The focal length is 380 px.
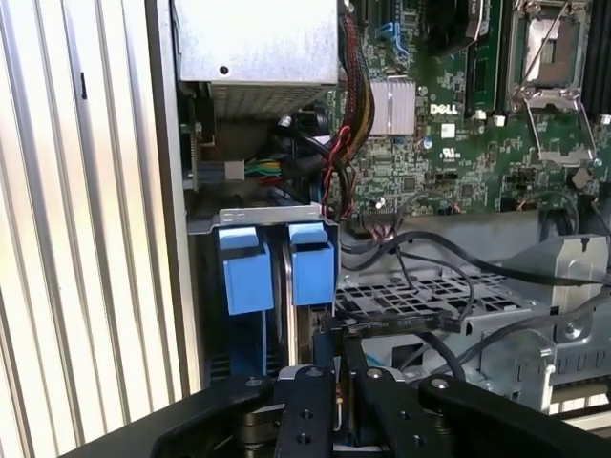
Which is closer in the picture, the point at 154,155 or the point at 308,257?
the point at 308,257

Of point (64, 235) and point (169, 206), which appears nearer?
point (169, 206)

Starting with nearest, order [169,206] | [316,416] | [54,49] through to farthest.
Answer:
1. [316,416]
2. [169,206]
3. [54,49]

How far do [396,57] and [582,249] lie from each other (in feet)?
0.674

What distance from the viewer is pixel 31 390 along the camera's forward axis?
0.301m

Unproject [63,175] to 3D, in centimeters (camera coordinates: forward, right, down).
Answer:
(28.6, -18.4, -4.5)

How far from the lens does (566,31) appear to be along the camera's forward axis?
13.00 inches

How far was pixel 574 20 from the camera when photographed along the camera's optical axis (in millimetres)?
330

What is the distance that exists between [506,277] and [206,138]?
281 mm

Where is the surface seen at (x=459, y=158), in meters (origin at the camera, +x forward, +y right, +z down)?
(0.333, 0.137, -0.066)

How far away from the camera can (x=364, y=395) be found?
9.4 cm

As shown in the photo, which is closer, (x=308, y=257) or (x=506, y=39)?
(x=308, y=257)

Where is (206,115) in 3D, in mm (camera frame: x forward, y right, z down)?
(177, -46, -55)

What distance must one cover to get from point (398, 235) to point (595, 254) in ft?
0.481

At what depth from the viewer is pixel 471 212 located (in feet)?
1.137

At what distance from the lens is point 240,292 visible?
0.169 metres

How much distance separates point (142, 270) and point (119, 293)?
1.03 inches

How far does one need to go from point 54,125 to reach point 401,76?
0.268 meters

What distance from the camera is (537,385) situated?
224 mm

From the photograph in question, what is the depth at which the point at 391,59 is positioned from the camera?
0.985 feet

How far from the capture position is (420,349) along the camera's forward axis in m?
0.261

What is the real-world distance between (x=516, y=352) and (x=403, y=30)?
0.828ft

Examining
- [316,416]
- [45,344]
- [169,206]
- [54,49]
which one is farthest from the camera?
[45,344]
